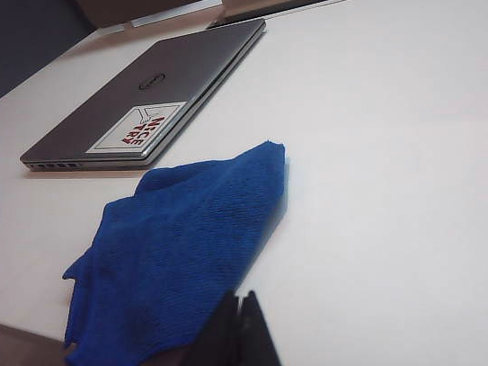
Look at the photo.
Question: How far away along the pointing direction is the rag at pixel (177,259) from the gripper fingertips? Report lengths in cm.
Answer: about 12.9cm

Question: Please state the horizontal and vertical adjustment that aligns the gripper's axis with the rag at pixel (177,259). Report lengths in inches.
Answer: left 2.4in, down 4.8in

